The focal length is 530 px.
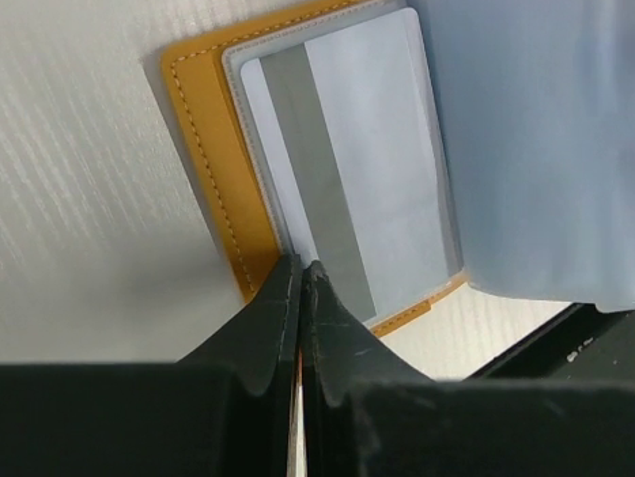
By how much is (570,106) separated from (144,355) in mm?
127

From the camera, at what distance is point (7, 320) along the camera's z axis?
12.1 cm

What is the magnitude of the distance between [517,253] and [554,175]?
26 mm

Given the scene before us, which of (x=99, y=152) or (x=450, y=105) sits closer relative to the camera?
(x=99, y=152)

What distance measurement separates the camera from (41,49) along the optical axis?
0.365 ft

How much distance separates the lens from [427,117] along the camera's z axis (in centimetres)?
15.3

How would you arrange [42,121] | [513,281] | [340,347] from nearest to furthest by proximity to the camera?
[340,347] < [42,121] < [513,281]

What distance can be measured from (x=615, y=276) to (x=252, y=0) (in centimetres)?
12.5

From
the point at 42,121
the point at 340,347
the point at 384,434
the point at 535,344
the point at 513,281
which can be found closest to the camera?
the point at 384,434

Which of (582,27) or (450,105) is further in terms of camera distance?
(450,105)

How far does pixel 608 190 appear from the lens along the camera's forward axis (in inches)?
5.62

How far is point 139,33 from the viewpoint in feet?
0.40

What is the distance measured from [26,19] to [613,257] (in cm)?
16.0

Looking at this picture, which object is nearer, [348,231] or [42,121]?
[42,121]

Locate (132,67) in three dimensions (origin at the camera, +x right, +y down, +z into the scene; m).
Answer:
(-0.044, -0.041, 0.122)

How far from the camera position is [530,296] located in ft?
0.55

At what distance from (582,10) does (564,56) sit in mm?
11

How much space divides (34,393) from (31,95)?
0.10 m

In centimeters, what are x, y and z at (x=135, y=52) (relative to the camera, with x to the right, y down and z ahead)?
(-4.3, -4.4, 12.1)

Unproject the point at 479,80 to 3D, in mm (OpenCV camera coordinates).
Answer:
(43, -43, 142)

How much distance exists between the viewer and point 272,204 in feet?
0.47

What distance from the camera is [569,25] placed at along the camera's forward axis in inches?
4.98

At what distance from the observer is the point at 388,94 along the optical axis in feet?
0.48
